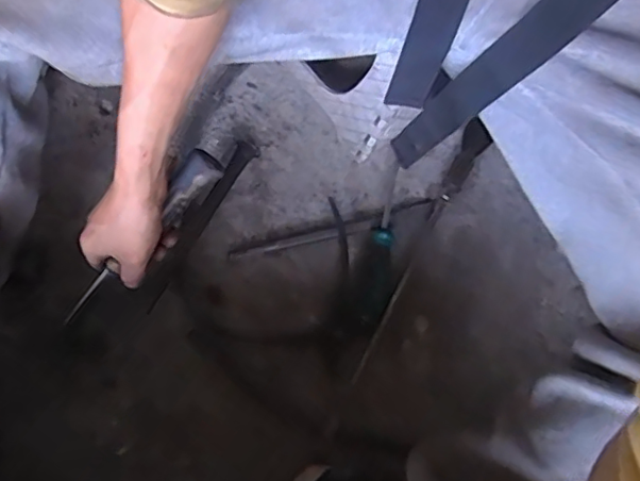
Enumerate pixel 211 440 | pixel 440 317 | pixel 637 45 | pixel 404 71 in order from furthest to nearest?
pixel 440 317 > pixel 211 440 > pixel 404 71 > pixel 637 45

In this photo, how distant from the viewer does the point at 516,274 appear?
0.790 meters

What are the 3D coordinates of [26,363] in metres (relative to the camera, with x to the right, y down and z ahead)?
(-0.332, 0.140, 0.641)

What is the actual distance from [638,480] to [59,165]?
0.670m

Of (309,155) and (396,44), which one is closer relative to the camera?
(396,44)

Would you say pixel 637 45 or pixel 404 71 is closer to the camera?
pixel 637 45

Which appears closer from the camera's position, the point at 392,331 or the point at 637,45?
the point at 637,45

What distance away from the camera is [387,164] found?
2.560 ft

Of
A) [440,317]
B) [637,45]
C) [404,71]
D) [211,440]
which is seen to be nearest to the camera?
[637,45]

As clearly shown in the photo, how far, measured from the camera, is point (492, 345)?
0.759m

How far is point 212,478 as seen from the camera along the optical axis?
0.665 meters

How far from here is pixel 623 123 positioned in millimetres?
442

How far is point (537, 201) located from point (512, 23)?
0.160 meters

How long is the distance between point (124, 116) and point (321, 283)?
35.5 cm

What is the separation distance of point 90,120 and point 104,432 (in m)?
0.372

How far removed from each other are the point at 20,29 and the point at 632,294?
0.483m

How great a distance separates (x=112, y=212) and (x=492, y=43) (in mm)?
317

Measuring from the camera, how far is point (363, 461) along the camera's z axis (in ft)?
2.200

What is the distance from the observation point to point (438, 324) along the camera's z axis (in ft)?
2.454

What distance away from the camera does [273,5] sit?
456mm

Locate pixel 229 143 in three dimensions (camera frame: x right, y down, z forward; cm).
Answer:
(-11.6, -12.2, 74.9)

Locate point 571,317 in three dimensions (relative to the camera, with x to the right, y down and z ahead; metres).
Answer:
(0.283, 0.088, 0.786)

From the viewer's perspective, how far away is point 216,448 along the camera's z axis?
0.675 m
